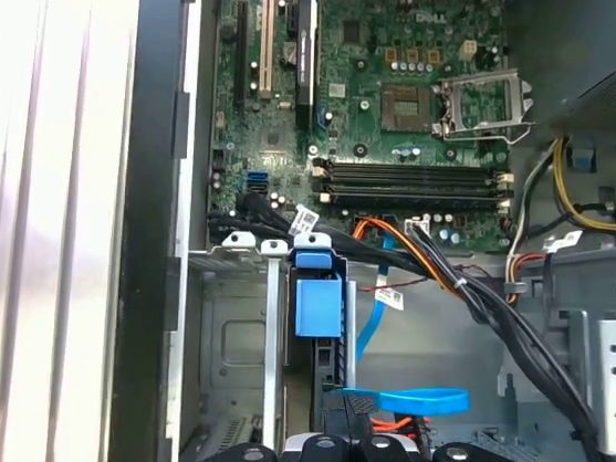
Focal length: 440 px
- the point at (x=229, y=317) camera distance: 35.0 cm
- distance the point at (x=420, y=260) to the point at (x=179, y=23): 20.0 cm
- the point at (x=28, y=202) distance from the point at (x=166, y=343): 25.7 cm
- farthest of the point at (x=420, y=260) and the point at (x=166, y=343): the point at (x=420, y=260)
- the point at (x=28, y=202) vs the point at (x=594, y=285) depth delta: 11.2 cm
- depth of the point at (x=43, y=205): 36.3 cm
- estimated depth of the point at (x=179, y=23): 20.4 cm
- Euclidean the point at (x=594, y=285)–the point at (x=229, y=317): 25.5 cm
